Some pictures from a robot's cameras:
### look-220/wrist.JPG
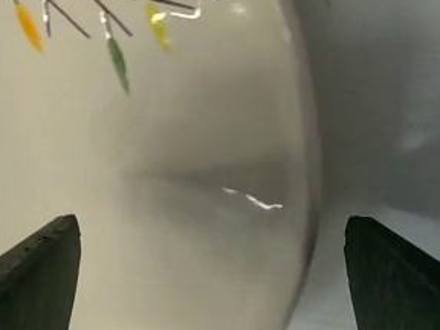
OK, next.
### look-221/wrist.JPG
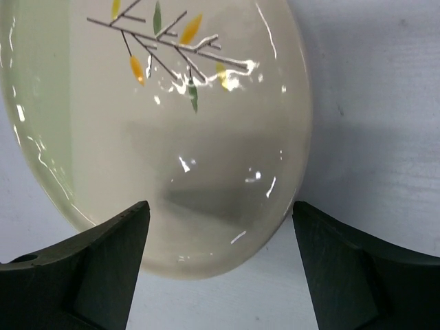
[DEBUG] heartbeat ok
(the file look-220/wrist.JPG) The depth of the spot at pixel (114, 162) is one hundred ninety-seven millimetres.
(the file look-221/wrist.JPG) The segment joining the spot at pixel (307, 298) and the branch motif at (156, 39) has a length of one hundred eighty-four millimetres.
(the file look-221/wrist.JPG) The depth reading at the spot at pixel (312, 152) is one hundred forty-two millimetres.
